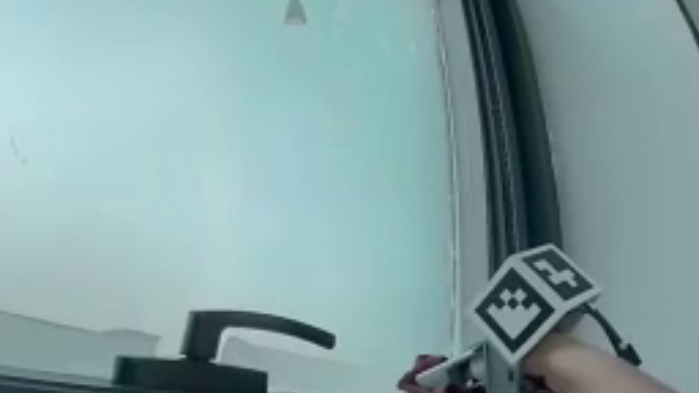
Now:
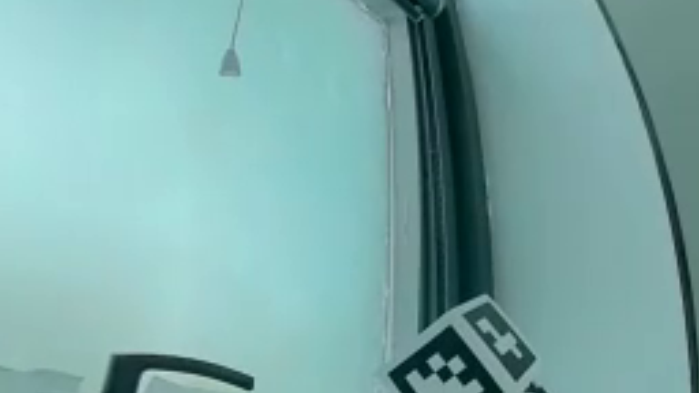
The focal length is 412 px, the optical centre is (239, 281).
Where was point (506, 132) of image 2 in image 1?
[566, 85]
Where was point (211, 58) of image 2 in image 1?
[268, 11]
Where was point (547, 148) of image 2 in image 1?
[609, 100]
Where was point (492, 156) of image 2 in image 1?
[553, 110]
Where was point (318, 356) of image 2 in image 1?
[390, 314]
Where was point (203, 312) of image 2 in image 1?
[276, 270]
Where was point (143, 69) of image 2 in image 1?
[201, 25]
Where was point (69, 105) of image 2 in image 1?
[130, 61]
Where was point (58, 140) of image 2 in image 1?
[122, 96]
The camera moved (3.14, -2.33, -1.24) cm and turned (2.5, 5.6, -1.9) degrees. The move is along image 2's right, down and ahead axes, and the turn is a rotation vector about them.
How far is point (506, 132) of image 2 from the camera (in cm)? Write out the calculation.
In image 1: (566, 85)
Lens distortion: too large to triangulate
Estimated depth ~ 57.7 cm
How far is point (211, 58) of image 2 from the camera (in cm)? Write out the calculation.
In image 1: (268, 11)
Lens distortion: too large to triangulate
Estimated depth ~ 44.6 cm
